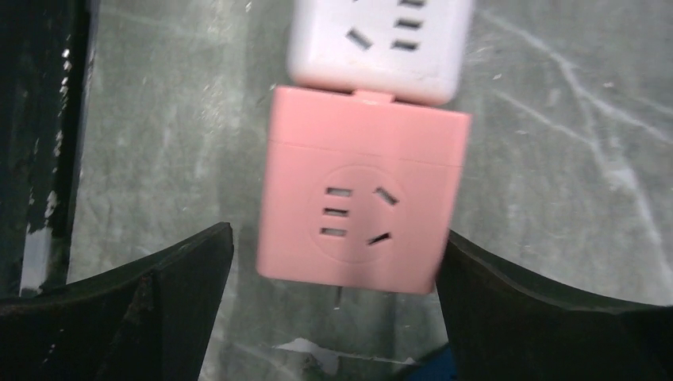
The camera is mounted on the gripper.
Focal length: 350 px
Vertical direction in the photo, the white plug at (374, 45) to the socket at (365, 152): down.
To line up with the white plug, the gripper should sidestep right.
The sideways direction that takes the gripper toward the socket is right.
